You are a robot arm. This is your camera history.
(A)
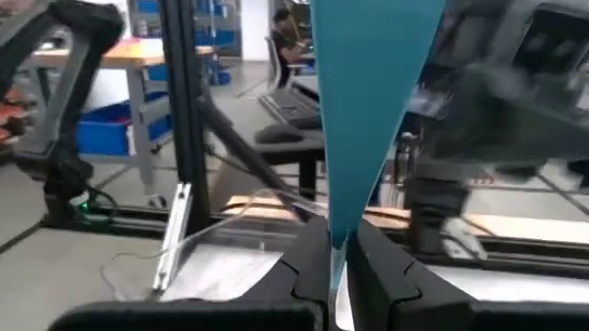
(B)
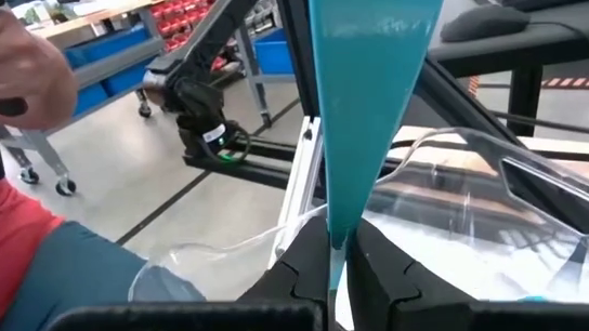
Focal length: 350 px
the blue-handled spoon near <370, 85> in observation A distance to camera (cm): 7
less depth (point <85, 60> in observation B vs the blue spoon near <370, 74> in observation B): blue spoon near <370, 74> in observation B
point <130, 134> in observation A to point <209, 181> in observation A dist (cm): 184
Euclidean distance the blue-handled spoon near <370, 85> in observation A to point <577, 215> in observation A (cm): 299
